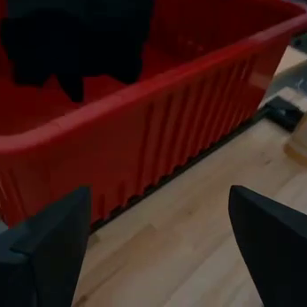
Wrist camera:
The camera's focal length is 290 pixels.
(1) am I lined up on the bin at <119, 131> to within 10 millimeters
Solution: No.
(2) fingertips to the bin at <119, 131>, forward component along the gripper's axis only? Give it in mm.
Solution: 167 millimeters.
